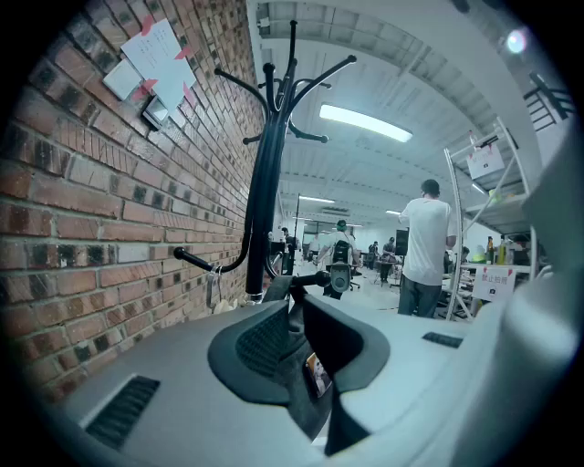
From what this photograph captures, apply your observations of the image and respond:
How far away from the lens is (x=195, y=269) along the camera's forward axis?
612mm

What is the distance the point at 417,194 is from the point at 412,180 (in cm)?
91.8

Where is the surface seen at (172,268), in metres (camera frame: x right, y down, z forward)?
(-0.494, 0.146, 0.445)

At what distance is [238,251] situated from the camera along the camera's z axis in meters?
1.25

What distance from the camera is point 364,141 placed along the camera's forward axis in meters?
1.88

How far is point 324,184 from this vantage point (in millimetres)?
3416

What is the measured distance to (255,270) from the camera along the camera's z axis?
22.8 centimetres

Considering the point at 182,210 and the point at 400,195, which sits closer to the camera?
the point at 182,210

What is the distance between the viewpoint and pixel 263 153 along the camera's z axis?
0.798 ft

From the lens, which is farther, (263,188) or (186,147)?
(186,147)

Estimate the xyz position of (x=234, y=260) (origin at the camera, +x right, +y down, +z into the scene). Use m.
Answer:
(-0.524, 0.247, 1.166)

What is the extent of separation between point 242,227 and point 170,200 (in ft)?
2.85

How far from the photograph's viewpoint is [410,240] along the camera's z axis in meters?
1.04

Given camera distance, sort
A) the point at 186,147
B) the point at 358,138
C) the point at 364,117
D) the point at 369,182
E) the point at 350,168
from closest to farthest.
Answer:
the point at 186,147
the point at 364,117
the point at 358,138
the point at 350,168
the point at 369,182

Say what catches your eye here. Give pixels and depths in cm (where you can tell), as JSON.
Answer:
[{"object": "coat rack", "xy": [265, 201], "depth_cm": 23.6}, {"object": "bag", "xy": [315, 370]}]

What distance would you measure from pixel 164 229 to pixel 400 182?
13.368 ft

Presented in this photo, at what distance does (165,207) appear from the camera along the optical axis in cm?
39.1

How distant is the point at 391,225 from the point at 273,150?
4673mm
